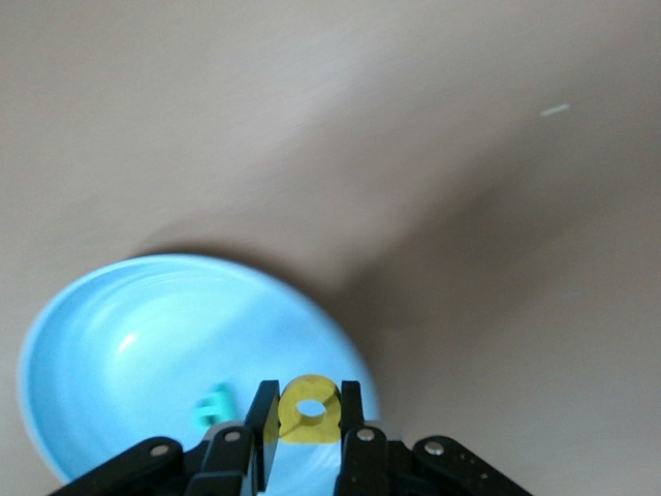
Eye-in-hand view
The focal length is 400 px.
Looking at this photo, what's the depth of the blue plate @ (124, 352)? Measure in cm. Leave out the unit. 22.7
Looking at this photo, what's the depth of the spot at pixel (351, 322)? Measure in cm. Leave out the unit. 22.2
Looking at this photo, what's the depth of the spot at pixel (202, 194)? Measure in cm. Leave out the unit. 20.6
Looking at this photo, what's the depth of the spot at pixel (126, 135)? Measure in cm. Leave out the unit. 19.9
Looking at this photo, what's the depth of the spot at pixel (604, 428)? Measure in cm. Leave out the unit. 23.4
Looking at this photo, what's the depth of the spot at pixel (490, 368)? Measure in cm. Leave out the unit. 22.6
